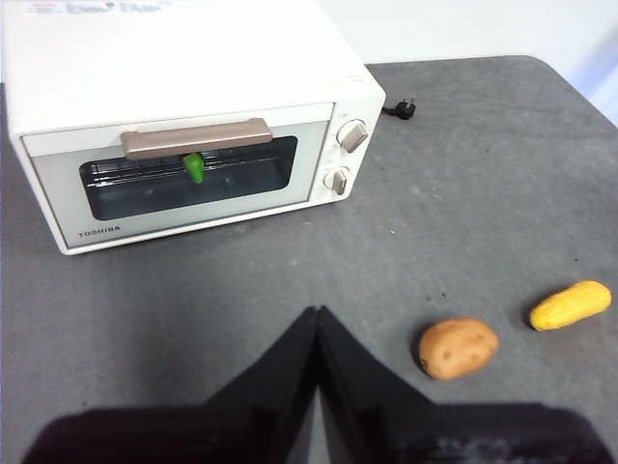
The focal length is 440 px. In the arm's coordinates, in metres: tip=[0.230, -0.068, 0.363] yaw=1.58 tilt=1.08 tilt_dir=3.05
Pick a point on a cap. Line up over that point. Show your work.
Cap: at (194, 167)
Spot straight below the gripper: below the image
Offset right in the image ≈ -0.095 m
Offset up in the image ≈ 0.306 m
Image right, in the arm's axes = (cos(yaw), sin(yaw)) = (cos(1.58), sin(1.58)) = (-0.009, 1.000)
Image up, in the arm's axes = (-sin(yaw), cos(yaw)) = (-1.000, -0.009)
Move = offset right × image right + offset up × image up = -0.095 × (-0.009, 1.000) + 0.306 × (-1.000, -0.009) = (-0.305, -0.098) m
Target = tip + move = (0.230, -0.068) + (-0.305, -0.098) = (-0.075, -0.166) m
Distance to move = √((-0.305)² + (-0.098)²) = 0.320 m
Lined up already (within 0.02 m)? 0.320 ≥ 0.02, so no
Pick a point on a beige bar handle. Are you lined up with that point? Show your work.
Beige bar handle: at (195, 140)
Spot straight below the gripper: below the image
Offset right in the image ≈ -0.085 m
Offset up in the image ≈ 0.267 m
Image right, in the arm's axes = (cos(yaw), sin(yaw)) = (cos(1.58), sin(1.58)) = (-0.009, 1.000)
Image up, in the arm's axes = (-sin(yaw), cos(yaw)) = (-1.000, -0.009)
Move = offset right × image right + offset up × image up = -0.085 × (-0.009, 1.000) + 0.267 × (-1.000, -0.009) = (-0.266, -0.087) m
Target = tip + move = (0.230, -0.068) + (-0.266, -0.087) = (-0.036, -0.155) m
Distance to move = √((-0.266)² + (-0.087)²) = 0.280 m
Lined up (within 0.02 m)? 0.280 ≥ 0.02, so no
